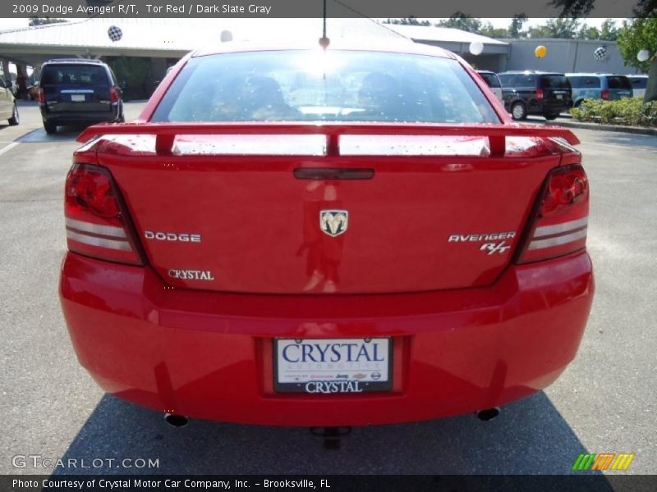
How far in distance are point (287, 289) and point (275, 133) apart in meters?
0.48

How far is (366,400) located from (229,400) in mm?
434

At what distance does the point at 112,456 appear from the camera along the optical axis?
220cm

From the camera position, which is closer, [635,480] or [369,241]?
[369,241]

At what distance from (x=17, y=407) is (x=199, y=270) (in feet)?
4.53

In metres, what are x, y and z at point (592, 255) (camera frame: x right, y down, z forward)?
(2.19, 0.08, 4.70)

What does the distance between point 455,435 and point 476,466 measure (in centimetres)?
21

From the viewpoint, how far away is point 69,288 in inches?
74.9

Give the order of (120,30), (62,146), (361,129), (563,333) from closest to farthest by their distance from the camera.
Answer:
1. (361,129)
2. (563,333)
3. (62,146)
4. (120,30)

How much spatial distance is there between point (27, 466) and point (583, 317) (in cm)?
212

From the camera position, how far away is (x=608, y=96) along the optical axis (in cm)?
2109

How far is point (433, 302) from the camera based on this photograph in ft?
5.82

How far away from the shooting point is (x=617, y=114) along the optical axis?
1667cm

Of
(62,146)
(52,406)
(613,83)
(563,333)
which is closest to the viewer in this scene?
(563,333)

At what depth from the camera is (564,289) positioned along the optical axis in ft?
6.20

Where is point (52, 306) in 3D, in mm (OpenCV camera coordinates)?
(-1748, 383, 3586)

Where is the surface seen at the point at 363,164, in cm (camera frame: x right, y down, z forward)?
(10, -24, 164)

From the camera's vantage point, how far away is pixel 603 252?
15.8ft

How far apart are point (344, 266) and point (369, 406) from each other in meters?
0.46

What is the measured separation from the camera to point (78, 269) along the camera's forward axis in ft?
6.25

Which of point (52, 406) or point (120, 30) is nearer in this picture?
point (52, 406)

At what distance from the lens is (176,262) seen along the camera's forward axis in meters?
1.77
